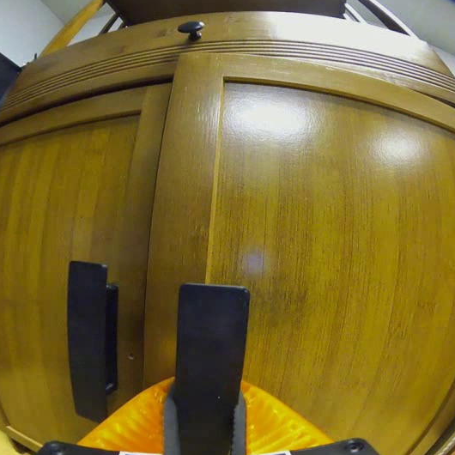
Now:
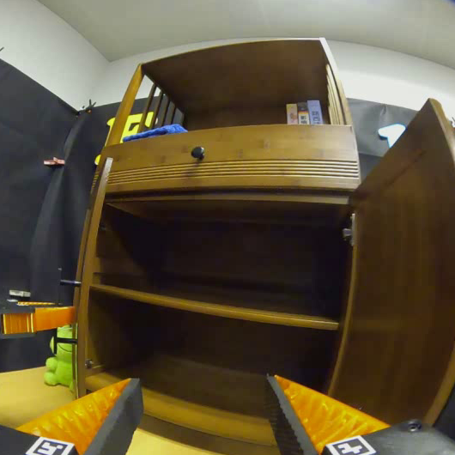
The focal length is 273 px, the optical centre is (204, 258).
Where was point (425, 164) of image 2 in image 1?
moved
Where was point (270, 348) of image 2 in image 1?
hidden
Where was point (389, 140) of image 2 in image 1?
hidden
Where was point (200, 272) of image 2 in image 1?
hidden
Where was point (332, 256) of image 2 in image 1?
hidden
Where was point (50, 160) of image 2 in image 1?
out of view
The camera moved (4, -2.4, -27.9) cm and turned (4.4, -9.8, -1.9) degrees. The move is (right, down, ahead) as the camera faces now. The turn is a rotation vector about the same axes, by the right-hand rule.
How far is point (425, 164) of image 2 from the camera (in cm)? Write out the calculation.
Same point in image 1: it moved, so can't triangulate
Estimated depth ≈ 14.7 cm
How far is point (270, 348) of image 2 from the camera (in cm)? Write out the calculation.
Same point in image 1: hidden, so can't triangulate
Estimated depth ≈ 75.1 cm
